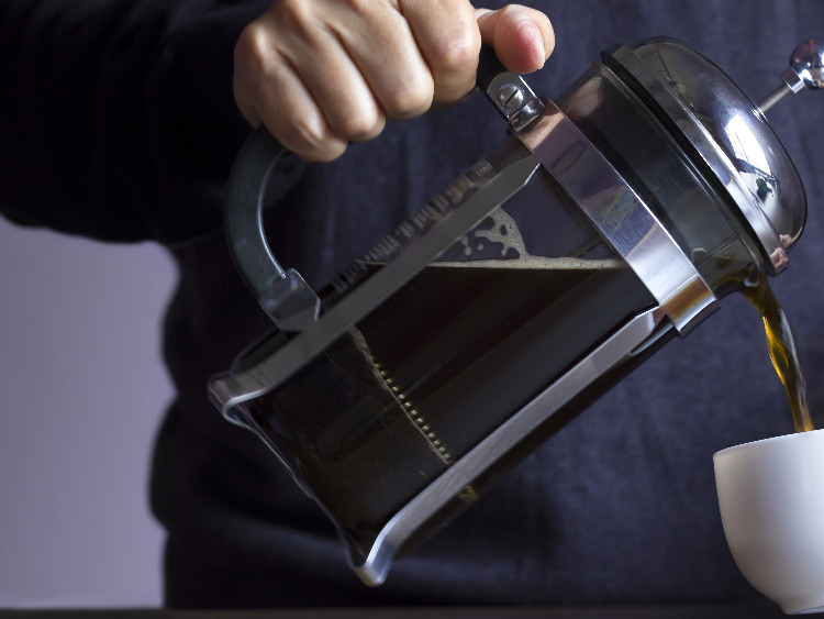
Query: Measure longest side of the metal frame band at (x=620, y=218).
Result: 9.3 centimetres
